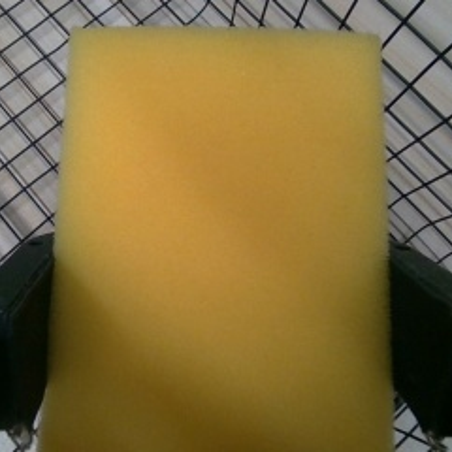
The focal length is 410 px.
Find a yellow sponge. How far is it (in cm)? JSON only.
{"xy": [219, 351], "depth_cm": 7.7}
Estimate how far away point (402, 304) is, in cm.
7.6
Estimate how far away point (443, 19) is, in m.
0.168
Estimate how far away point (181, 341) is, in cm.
7.7
